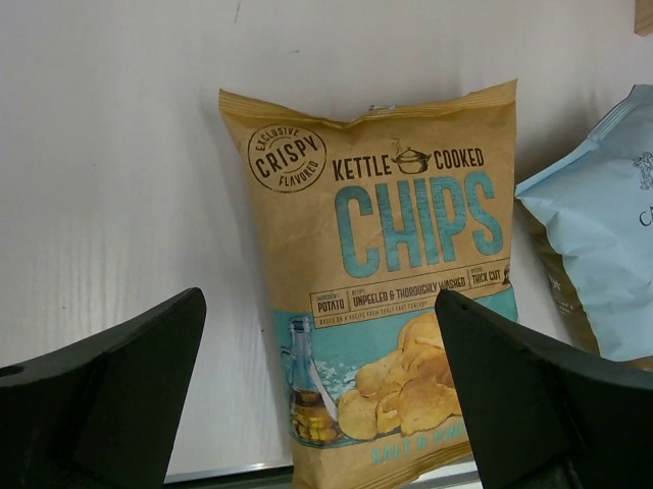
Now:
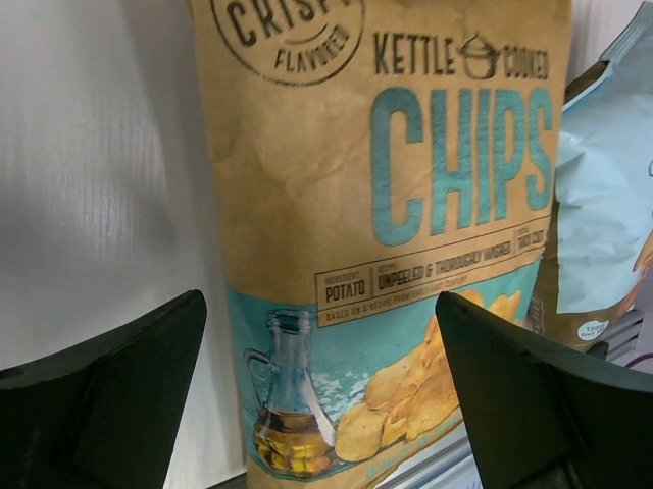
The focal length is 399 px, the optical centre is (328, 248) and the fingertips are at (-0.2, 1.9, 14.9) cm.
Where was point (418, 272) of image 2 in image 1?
[383, 296]
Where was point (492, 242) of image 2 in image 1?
[445, 278]
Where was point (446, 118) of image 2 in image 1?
[389, 199]
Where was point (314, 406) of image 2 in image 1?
[319, 386]
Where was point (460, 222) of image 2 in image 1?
[412, 263]
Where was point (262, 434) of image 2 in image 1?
[292, 410]
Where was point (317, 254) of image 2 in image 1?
[310, 281]
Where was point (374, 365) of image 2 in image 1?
[360, 360]
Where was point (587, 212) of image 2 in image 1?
[586, 261]
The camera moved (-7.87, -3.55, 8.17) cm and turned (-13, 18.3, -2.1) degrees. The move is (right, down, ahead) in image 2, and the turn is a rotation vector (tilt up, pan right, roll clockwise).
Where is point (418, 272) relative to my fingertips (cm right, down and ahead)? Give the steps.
Match in image 1: (383, 296)
Lens distortion: small
Without the rotation = (383, 296) rotated by (13, -18.3, 2.1) degrees = (254, 204)
Shift in x = 254 − 418 = -164 px
Pixels from centre = 254 − 328 = -74 px
Depth = (focal length × move right − pixels from centre × move ahead) ÷ shift = (399 × (-7.87) − (-74) × 8.17) ÷ (-164) = (-3140.13 − (-604.58)) ÷ (-164) = -2535.55 ÷ (-164) = 15.5 cm
Right of the camera = (x − centre x) × depth ÷ focal length = (418 − 328) × 15.5 ÷ 399 = 3.5 cm
Down from the camera = (y − centre y) × depth ÷ focal length = (272 − 248) × 15.5 ÷ 399 = 0.9 cm
From the fingertips = (right, down, depth) − fingertips = (3.5, 0.9, 15.5) − (-0.2, 1.9, 14.9) = (3.7, -1.0, 0.6) cm
Between the fingers? maybe
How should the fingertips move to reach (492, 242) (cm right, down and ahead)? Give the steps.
Match in image 1: (445, 278)
Lens distortion: small
Without the rotation = (445, 278) rotated by (13, -18.3, 2.1) degrees = (315, 189)
Shift in x = 315 − 492 = -177 px
Pixels from centre = 315 − 328 = -13 px
Depth = (focal length × move right − pixels from centre × move ahead) ÷ shift = (399 × (-7.87) − (-13) × 8.17) ÷ (-177) = (-3140.13 − (-106.21)) ÷ (-177) = -3033.92 ÷ (-177) = 17.1 cm
Right of the camera = (x − centre x) × depth ÷ focal length = (492 − 328) × 17.1 ÷ 399 = 7.0 cm
Down from the camera = (y − centre y) × depth ÷ focal length = (242 − 248) × 17.1 ÷ 399 = -0.3 cm
From the fingertips = (right, down, depth) − fingertips = (7.0, -0.3, 17.1) − (-0.2, 1.9, 14.9) = (7.2, -2.2, 2.2) cm
Between the fingers? no
